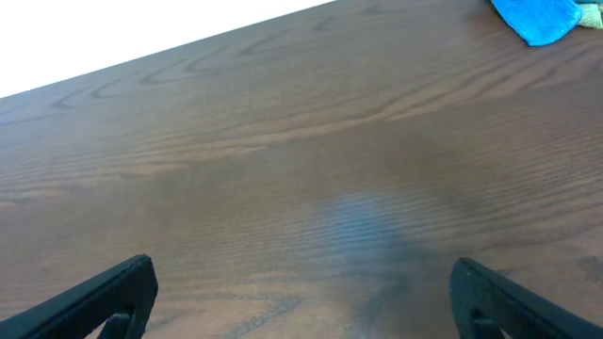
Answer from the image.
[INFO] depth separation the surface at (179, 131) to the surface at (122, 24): 153 millimetres.
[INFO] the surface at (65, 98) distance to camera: 599 millimetres.
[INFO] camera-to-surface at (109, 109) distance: 523 millimetres.
